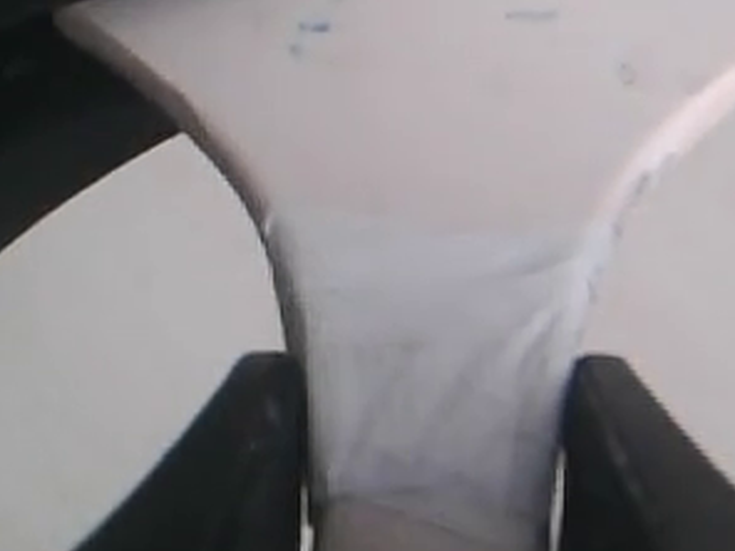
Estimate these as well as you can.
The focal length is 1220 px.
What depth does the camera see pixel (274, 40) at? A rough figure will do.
~12 cm
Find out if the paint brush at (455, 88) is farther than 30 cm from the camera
nope
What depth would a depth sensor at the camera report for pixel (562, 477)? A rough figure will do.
~11 cm
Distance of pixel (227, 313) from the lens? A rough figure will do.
~39 cm
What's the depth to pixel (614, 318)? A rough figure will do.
~36 cm
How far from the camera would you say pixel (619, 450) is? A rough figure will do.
~10 cm
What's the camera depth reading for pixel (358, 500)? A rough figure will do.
~10 cm
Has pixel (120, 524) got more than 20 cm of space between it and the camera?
nope
